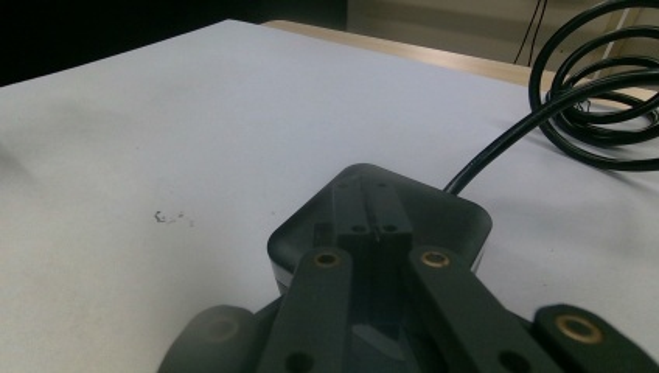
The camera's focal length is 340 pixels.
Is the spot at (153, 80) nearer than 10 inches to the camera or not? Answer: no
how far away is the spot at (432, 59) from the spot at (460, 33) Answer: 42.8 inches
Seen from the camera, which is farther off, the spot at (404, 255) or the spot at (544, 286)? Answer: the spot at (544, 286)
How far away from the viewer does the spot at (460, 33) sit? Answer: 51.8 inches
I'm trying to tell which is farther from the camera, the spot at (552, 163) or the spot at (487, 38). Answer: the spot at (487, 38)
